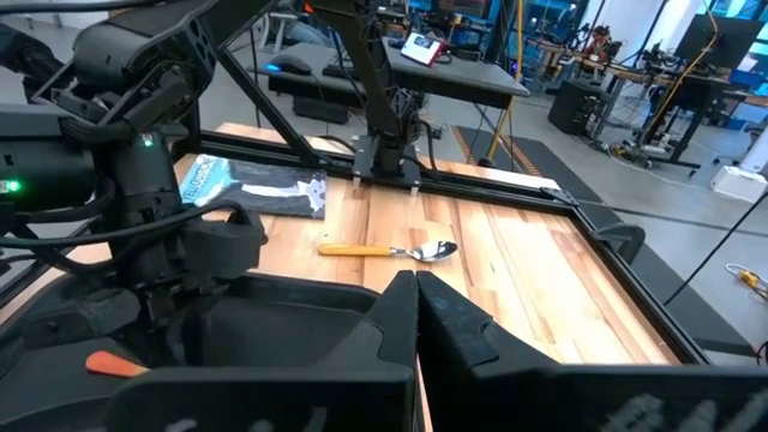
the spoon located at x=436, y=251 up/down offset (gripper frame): down 7 inches
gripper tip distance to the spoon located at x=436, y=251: 17 inches
